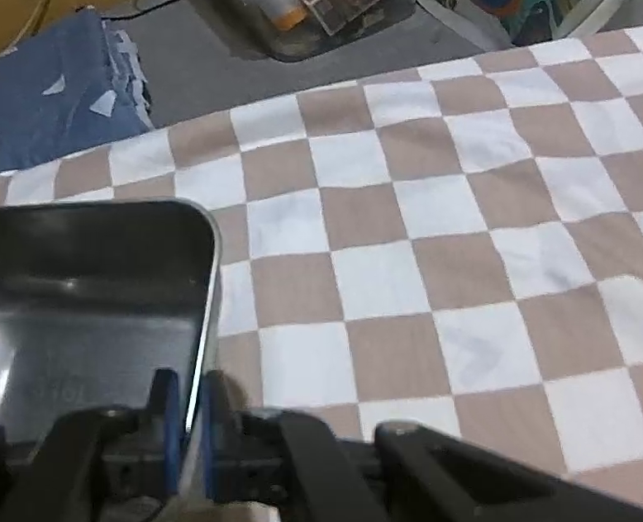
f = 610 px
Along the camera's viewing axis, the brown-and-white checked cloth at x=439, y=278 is 26.4 cm out.
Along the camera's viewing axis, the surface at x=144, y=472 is 8.8 cm out.
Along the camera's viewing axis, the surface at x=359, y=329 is 25.5 cm out.
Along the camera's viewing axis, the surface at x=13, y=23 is 86.1 cm out.
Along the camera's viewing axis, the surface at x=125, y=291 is 19.3 cm out.
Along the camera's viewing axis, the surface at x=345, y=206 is 29.7 cm out.
